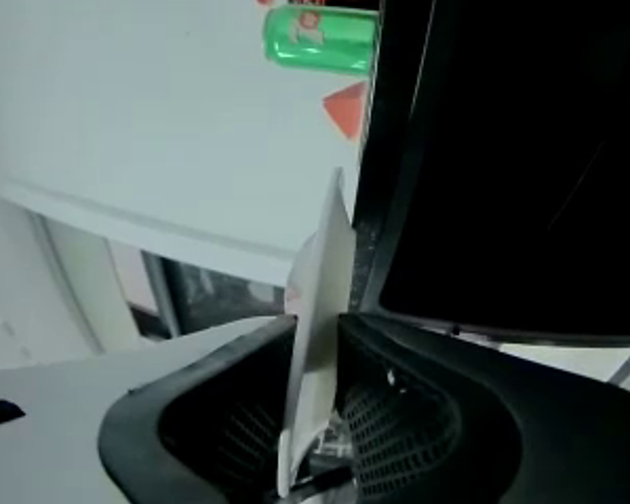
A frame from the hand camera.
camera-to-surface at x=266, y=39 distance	251mm
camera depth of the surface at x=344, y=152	579mm
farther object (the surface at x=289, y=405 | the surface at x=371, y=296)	The surface at x=371, y=296
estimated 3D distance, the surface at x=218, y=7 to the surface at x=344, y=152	369mm
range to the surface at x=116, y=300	1569mm
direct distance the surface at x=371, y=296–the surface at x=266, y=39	256mm
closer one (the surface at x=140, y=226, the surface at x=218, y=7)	The surface at x=218, y=7
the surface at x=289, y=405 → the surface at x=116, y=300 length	1802mm
